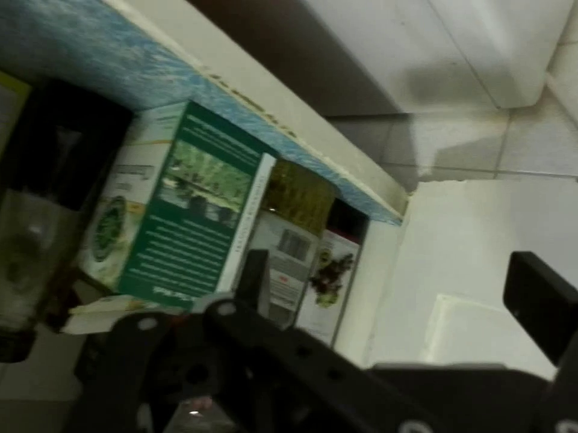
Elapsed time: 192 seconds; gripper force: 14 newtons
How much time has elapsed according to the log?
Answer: 192 seconds
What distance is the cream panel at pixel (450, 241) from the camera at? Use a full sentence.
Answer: The depth of the cream panel at pixel (450, 241) is 11.3 in.
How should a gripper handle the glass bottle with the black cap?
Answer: Gently, keeping it upright
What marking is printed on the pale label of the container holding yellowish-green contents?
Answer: It has a barcode with lines of small print.
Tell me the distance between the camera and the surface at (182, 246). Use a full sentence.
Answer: From the viewpoint of this photo, the surface at (182, 246) is 10.0 in away.
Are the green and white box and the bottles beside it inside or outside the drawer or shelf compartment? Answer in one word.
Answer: Inside
